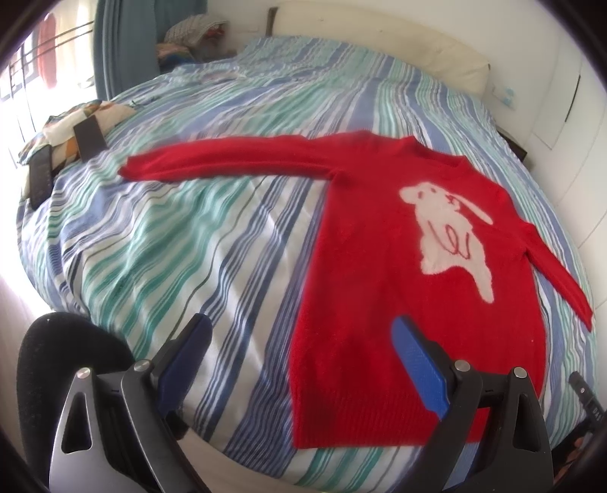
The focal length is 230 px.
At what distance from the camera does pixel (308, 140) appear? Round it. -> 14in
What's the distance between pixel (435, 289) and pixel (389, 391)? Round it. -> 4in
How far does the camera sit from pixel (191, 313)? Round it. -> 6in
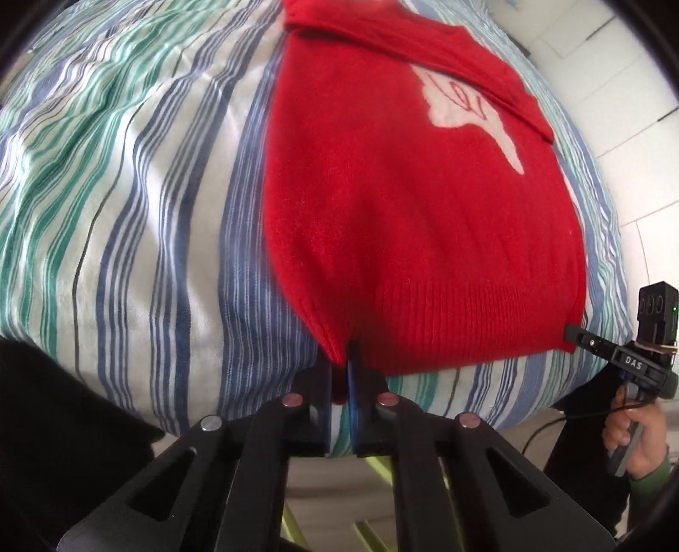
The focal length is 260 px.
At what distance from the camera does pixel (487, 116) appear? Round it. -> 8in
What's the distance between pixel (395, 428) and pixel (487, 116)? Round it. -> 11in
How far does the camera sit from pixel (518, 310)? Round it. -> 6in
